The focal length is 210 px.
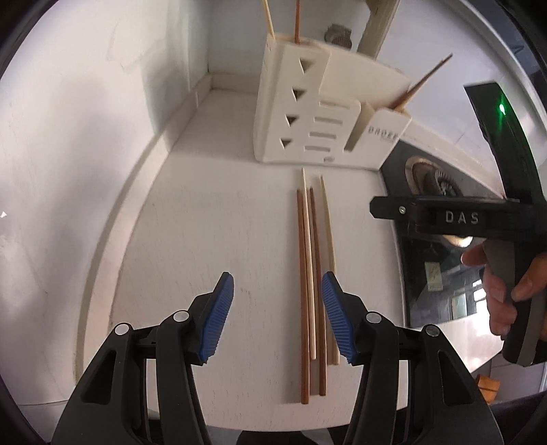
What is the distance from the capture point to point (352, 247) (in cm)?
24.4

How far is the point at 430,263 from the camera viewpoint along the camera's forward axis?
0.244 metres

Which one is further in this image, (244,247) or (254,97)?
(254,97)

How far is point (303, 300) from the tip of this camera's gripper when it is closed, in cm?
8.6

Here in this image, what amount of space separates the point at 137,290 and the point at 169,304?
4.0 centimetres

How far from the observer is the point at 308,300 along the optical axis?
202 millimetres

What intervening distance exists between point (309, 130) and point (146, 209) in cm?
22.4

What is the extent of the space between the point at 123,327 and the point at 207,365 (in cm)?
12.9

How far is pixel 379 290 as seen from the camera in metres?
0.221

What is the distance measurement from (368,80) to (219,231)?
0.897ft

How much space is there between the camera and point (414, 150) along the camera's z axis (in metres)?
0.381

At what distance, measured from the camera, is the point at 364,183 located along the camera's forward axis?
301 mm

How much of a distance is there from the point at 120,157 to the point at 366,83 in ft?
1.035

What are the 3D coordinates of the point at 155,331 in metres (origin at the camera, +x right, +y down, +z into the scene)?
(-0.052, 0.045, 0.072)

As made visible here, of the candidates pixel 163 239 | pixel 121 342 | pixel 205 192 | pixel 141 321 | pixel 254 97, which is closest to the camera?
pixel 121 342

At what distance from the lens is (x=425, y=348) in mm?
53

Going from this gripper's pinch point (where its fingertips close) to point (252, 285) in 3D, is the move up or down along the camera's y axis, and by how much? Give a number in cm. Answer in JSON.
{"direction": "down", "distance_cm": 2.3}

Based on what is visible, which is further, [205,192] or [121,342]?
[205,192]

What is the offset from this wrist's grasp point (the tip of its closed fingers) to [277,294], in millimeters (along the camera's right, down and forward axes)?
(2, 32, 73)

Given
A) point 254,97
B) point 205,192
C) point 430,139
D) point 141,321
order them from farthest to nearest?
point 430,139, point 254,97, point 205,192, point 141,321

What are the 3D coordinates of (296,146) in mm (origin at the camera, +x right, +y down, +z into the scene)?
(27, -107, 260)

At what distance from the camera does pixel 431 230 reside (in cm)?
9.9

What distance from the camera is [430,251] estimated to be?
0.833ft

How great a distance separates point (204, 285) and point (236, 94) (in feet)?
1.269

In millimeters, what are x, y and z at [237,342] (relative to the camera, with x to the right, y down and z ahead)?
(-36, 108, 175)

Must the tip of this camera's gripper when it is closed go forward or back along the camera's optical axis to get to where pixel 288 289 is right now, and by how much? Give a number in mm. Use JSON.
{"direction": "forward", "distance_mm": 78}

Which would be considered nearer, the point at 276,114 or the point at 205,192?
the point at 276,114
